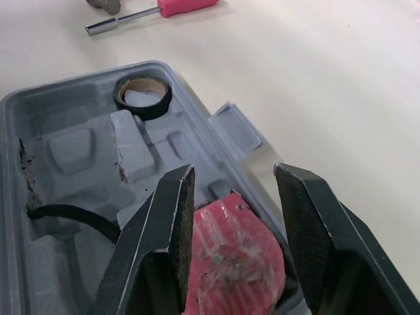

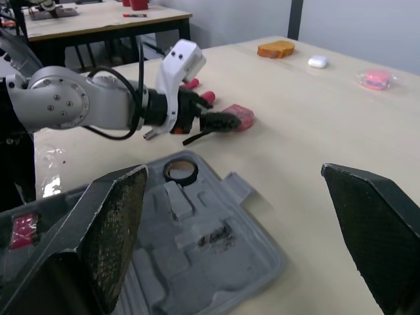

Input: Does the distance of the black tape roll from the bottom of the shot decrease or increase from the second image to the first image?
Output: increase
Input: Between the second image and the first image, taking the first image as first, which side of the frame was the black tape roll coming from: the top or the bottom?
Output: the top
